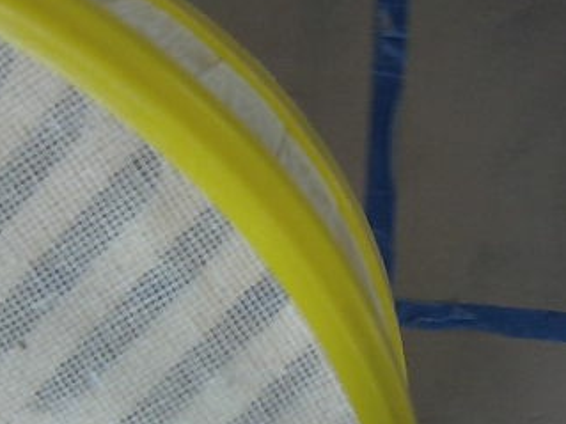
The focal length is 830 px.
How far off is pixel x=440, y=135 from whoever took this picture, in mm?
257 millimeters
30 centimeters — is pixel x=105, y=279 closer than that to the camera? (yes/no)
yes
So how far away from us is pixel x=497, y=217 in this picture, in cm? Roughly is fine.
26 centimeters
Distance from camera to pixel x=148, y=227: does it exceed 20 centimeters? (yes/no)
no
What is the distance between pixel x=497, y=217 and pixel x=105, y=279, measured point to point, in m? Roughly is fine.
0.15 meters
